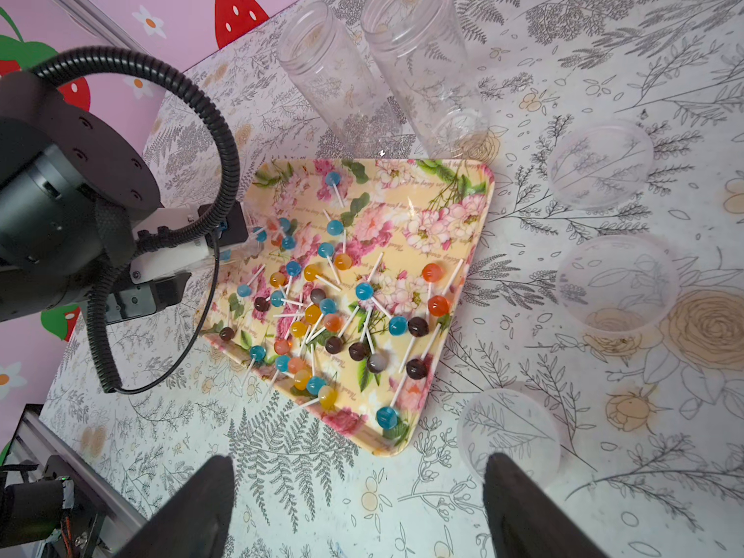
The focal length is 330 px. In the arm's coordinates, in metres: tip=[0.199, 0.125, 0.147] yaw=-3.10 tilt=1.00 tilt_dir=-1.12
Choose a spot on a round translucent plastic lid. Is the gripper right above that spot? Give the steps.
Round translucent plastic lid: at (601, 160)
Where the gripper would land: (473, 462)
Offset right in the picture ≈ 0.106 m
Offset up in the picture ≈ 0.172 m
Picture right, in the arm's axes = (cos(yaw), sin(yaw)) = (cos(-3.10), sin(-3.10)) = (-0.999, -0.042)
Picture up, in the arm's axes = (-sin(yaw), cos(yaw)) = (0.042, -0.999)
Move = offset right * picture right + offset up * picture up = 0.106 * (-0.999, -0.042) + 0.172 * (0.042, -0.999) = (-0.099, -0.176) m
Goal = tip + move = (0.199, 0.125) + (-0.099, -0.176) = (0.100, -0.051) m
Distance to move = sqrt((-0.099)^2 + (-0.176)^2) = 0.202 m
Lined up (within 0.02 m)? 0.202 >= 0.02, so no
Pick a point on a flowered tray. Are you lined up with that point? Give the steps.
Flowered tray: at (415, 209)
Where the gripper would land: (473, 462)
Offset right in the picture ≈ -0.024 m
Offset up in the picture ≈ 0.182 m
Picture right, in the arm's axes = (cos(yaw), sin(yaw)) = (cos(-3.10), sin(-3.10)) = (-0.999, -0.042)
Picture up, in the arm's axes = (-sin(yaw), cos(yaw)) = (0.042, -0.999)
Move = offset right * picture right + offset up * picture up = -0.024 * (-0.999, -0.042) + 0.182 * (0.042, -0.999) = (0.032, -0.181) m
Goal = tip + move = (0.199, 0.125) + (0.032, -0.181) = (0.231, -0.056) m
Distance to move = sqrt(0.032^2 + (-0.181)^2) = 0.184 m
Lined up (within 0.02 m)? 0.184 >= 0.02, so no
